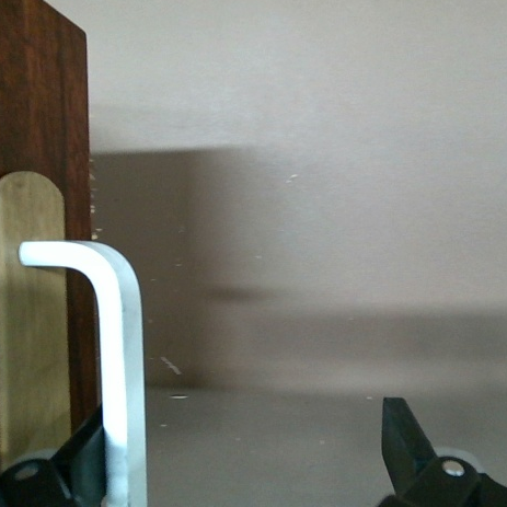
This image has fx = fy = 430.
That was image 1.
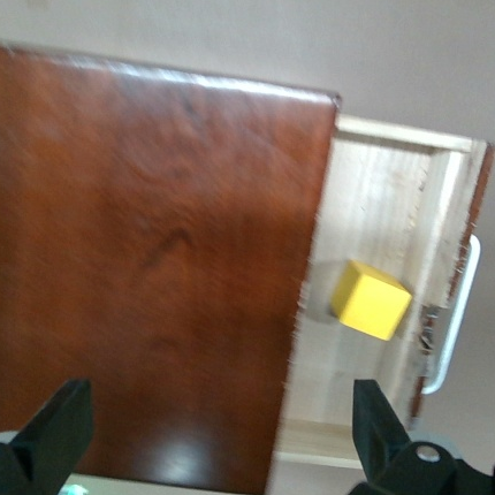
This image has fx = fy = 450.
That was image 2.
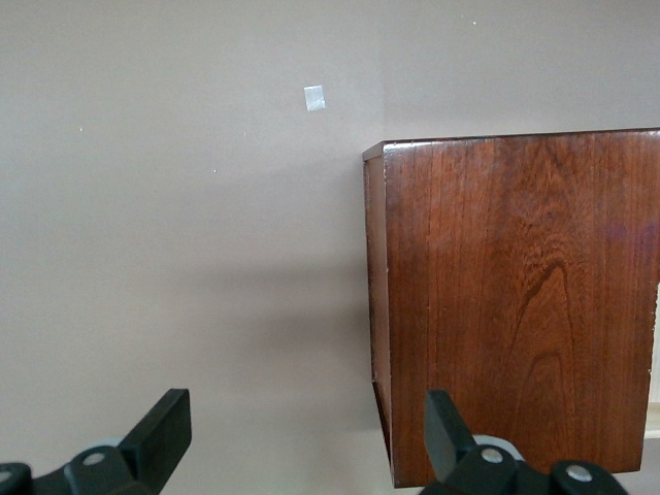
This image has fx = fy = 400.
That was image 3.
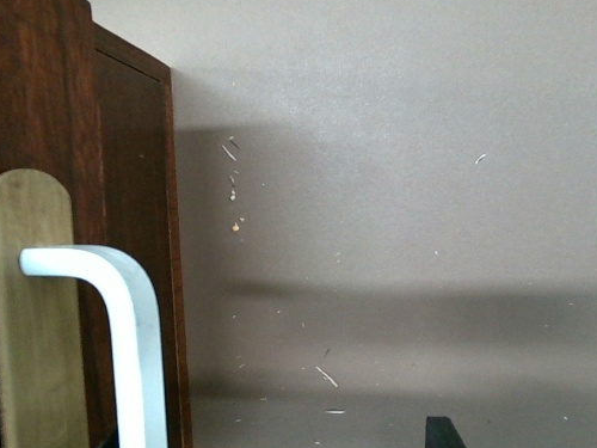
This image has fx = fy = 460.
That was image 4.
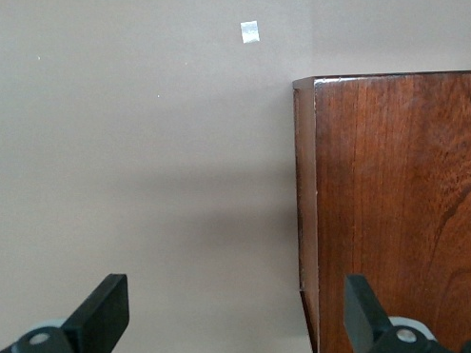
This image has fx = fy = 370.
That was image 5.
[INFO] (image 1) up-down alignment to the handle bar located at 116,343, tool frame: Up 39mm.
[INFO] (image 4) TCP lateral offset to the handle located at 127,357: Left 39mm.
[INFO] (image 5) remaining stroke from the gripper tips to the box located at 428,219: 204mm.
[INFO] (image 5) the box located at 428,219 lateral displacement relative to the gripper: Right 180mm.
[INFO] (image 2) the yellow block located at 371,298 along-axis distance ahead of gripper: 226mm.
